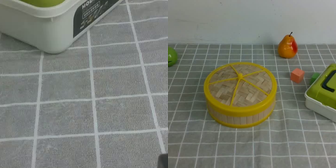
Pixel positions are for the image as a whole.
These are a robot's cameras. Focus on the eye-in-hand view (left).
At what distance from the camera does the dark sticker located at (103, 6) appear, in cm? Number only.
39.5

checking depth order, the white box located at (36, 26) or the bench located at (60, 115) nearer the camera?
bench

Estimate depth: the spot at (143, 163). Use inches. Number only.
10.1

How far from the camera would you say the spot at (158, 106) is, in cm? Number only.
29.9

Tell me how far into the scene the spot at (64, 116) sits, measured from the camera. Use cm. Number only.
30.0

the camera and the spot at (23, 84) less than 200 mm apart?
No.

